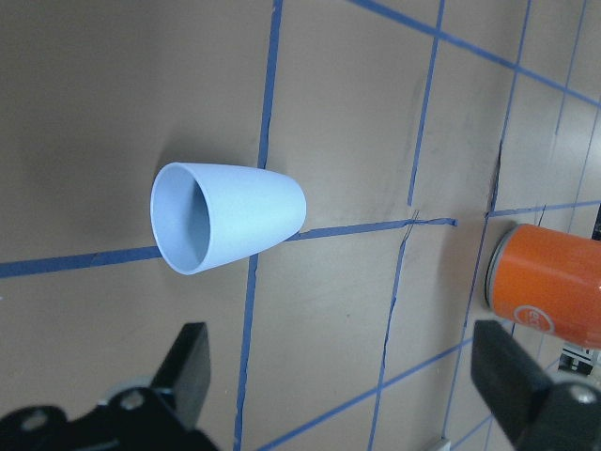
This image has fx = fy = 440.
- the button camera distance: Not in this picture
- sensor-to-cup distance: 29.2 cm
- less depth (the surface at (541, 432) vs the surface at (465, 32)): The surface at (541, 432)
